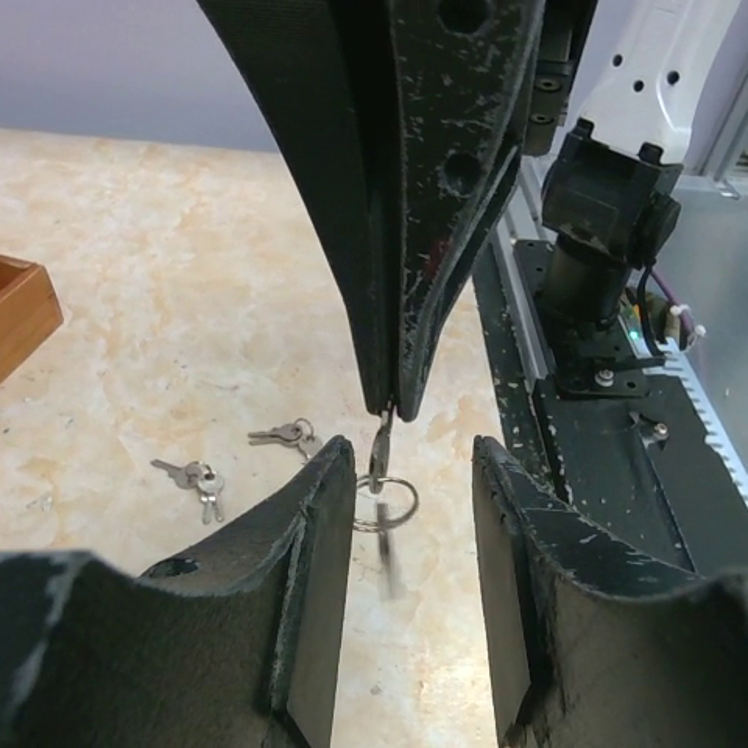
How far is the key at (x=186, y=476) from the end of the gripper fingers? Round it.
24 centimeters

